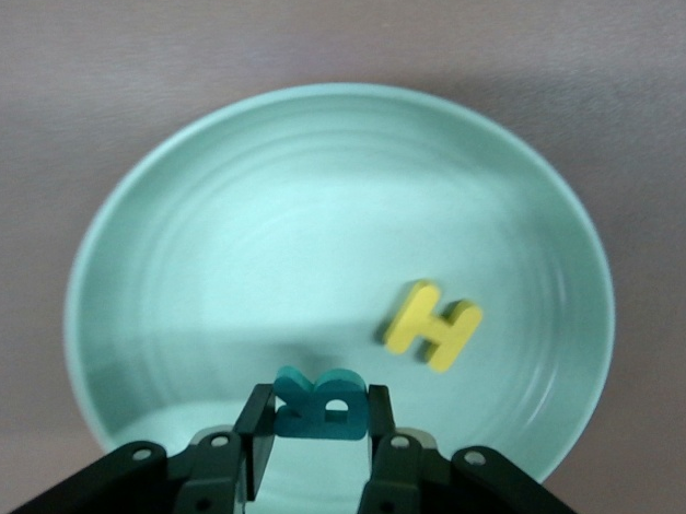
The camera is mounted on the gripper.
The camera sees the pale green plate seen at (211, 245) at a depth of 16.5 cm.
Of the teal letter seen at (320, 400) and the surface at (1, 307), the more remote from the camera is the surface at (1, 307).
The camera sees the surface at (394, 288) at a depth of 17.2 cm.
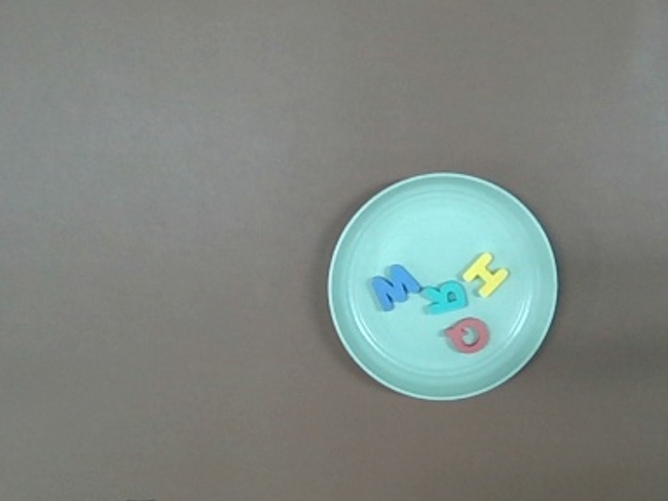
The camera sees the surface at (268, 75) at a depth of 60.3 cm.
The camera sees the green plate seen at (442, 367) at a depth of 60.6 cm.
